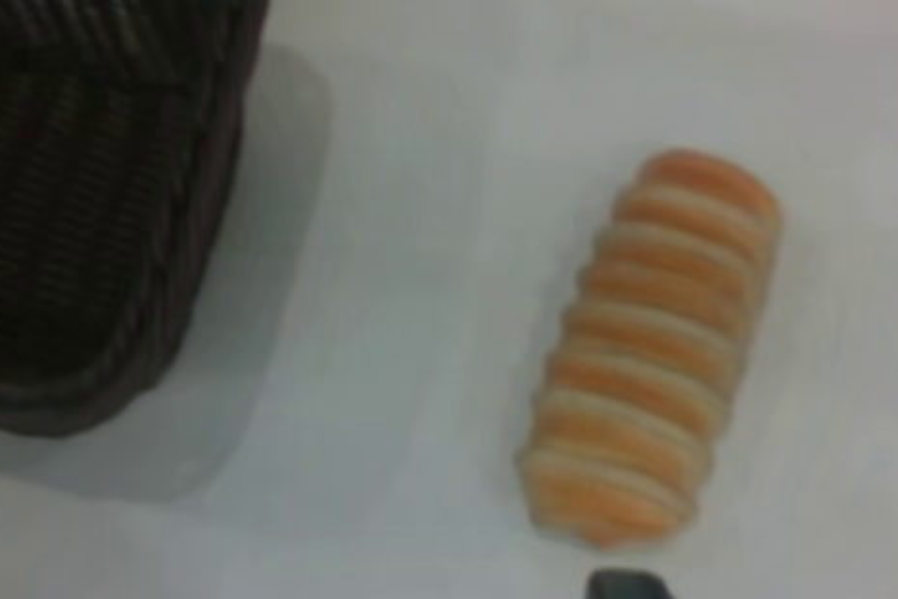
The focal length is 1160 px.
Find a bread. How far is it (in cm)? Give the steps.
Position in the image: (651, 348)
Edges: (585, 540), (719, 159)
Size in pixels = sqrt((719 - 585)^2 + (540 - 159)^2) = 404 px
True size ≈ 14.2 cm
Depth = focal length * true size / size in pixels = 1160 * 14.2 / 404 = 40.8 cm
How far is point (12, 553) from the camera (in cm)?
44.5
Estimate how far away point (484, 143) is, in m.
0.477
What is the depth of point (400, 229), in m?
0.469
